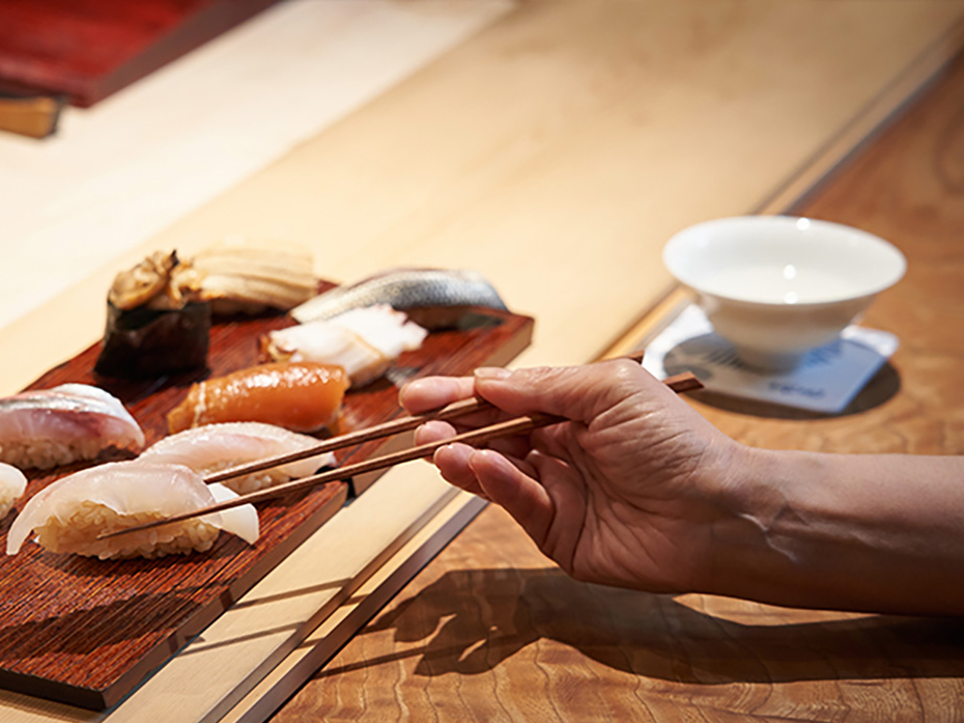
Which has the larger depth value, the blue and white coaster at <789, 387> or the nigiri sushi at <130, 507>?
Of the blue and white coaster at <789, 387> and the nigiri sushi at <130, 507>, the more remote from the camera is the blue and white coaster.

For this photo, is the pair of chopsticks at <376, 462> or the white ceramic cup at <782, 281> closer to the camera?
Depth-wise, of the pair of chopsticks at <376, 462> and the white ceramic cup at <782, 281>, the nearer is the pair of chopsticks.

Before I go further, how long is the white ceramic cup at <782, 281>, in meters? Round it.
The estimate for the length of the white ceramic cup at <782, 281> is 0.09 meters.

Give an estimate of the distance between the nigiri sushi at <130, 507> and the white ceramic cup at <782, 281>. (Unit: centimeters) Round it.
Taking depth into account, the nigiri sushi at <130, 507> and the white ceramic cup at <782, 281> are 32 centimeters apart.

